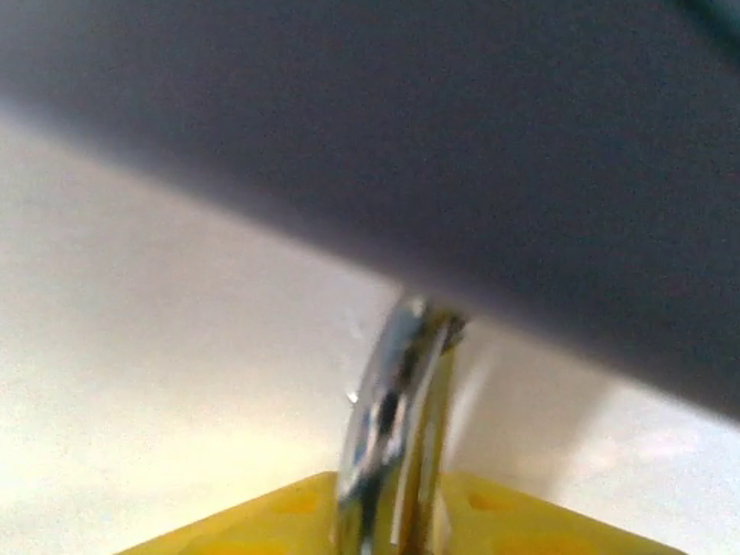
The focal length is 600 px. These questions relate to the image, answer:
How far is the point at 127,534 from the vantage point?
0.10 m

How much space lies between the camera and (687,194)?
94 millimetres

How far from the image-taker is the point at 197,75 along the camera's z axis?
8.7cm

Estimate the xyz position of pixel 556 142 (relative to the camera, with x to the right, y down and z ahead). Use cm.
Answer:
(2.9, -2.1, 9.2)

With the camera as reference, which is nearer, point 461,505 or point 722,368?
point 461,505

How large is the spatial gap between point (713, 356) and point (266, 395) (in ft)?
0.24

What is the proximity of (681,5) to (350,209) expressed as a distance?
59 millimetres

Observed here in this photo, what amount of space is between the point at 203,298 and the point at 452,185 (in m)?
0.04

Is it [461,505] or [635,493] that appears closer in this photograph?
[461,505]

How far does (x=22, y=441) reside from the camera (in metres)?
0.09

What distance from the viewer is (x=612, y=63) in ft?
0.30

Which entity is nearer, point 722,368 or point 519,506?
point 519,506

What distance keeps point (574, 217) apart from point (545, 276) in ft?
0.03

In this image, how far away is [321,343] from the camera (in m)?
0.09

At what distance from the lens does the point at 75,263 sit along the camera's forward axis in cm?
9.0

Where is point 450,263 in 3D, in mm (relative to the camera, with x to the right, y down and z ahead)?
(13, -2, 94)

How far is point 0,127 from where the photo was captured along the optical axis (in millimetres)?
87

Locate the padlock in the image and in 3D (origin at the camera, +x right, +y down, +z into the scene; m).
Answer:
(402, 372), at (0.005, 0.015, 0.094)
